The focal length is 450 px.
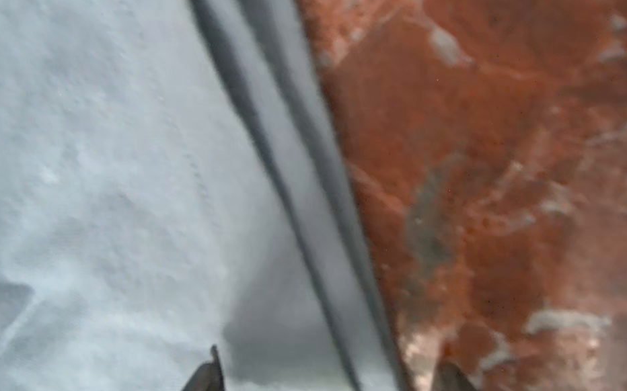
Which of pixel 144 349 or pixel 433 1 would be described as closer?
pixel 433 1

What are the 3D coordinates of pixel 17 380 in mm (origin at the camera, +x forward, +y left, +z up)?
(125, 75, -43)

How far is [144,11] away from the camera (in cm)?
7.8

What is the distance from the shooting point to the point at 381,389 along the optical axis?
10.5 centimetres

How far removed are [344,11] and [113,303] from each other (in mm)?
80

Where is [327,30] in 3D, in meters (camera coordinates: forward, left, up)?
(0.081, -0.003, 0.029)

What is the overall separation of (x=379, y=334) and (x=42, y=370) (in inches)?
3.35

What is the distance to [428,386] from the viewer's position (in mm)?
104

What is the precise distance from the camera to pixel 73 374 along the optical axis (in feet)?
0.392

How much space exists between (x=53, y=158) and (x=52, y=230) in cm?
1.7

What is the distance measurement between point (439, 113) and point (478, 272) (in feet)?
0.101

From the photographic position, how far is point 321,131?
0.086 metres

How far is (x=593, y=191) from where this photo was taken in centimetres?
8.0

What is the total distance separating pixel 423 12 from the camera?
7.6cm

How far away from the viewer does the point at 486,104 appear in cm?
7.9

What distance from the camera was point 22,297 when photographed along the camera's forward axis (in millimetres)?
111

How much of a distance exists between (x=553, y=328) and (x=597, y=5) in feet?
0.186

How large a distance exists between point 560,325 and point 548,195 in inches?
0.99

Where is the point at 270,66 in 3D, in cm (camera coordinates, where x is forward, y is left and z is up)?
(8.3, 0.8, 2.3)

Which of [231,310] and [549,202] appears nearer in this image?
[549,202]

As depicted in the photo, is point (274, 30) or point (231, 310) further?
point (231, 310)
